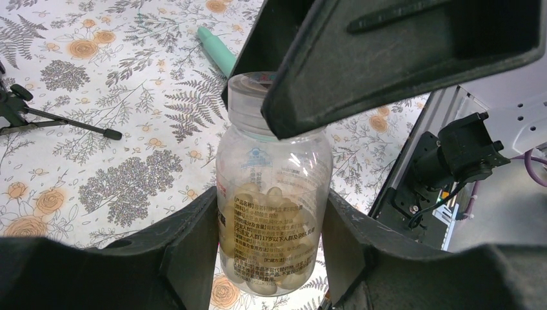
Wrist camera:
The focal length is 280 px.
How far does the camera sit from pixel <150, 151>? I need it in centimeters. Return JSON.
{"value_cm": 39.6}
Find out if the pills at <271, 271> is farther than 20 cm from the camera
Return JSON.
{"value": false}
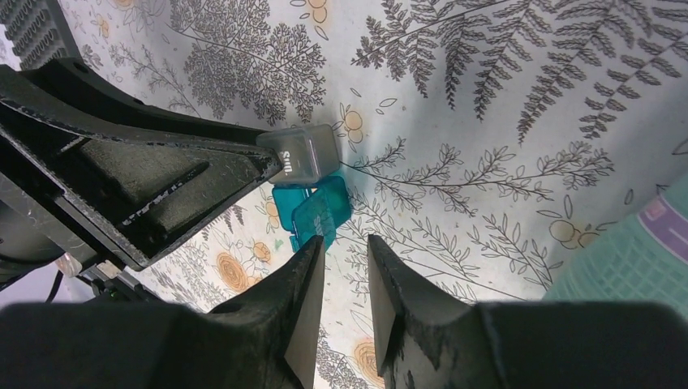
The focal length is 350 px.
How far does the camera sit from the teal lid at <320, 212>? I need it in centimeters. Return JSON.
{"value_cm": 17.7}
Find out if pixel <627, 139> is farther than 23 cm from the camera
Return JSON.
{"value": false}
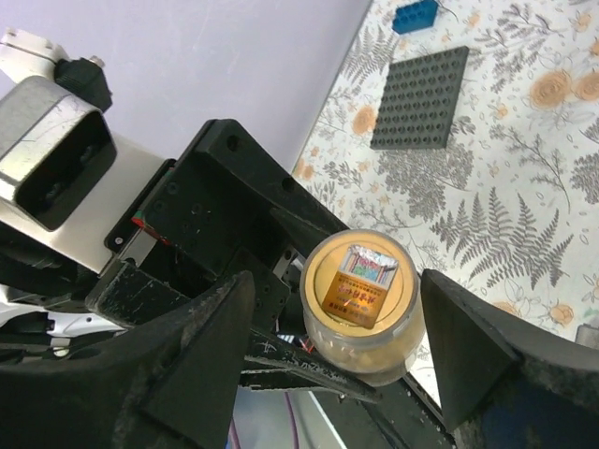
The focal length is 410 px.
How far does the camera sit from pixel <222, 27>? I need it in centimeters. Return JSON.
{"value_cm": 67.3}
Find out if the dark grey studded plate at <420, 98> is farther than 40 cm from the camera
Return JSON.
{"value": true}
